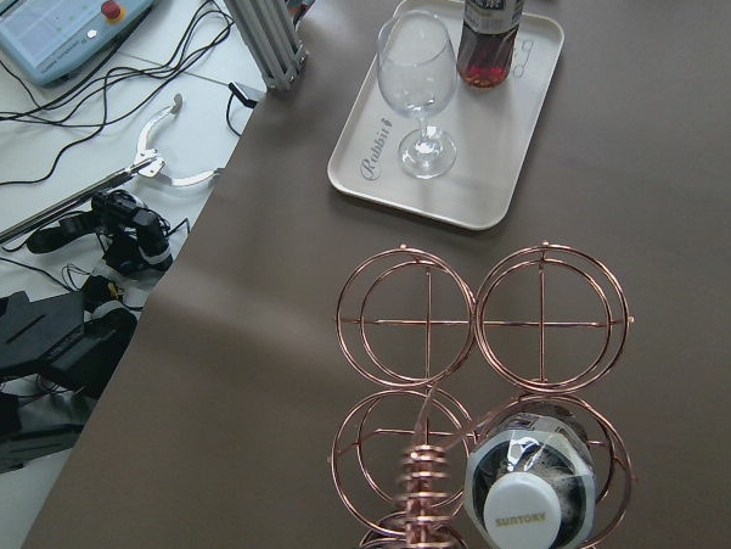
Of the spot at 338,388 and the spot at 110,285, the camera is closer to the spot at 338,388.
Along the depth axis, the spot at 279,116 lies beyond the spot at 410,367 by one hundred twenty-eight millimetres.
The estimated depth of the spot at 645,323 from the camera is five hundred seventy-seven millimetres.
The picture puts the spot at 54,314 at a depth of six hundred eighty-one millimetres.
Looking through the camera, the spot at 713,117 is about six hundred thirty-six millimetres away.
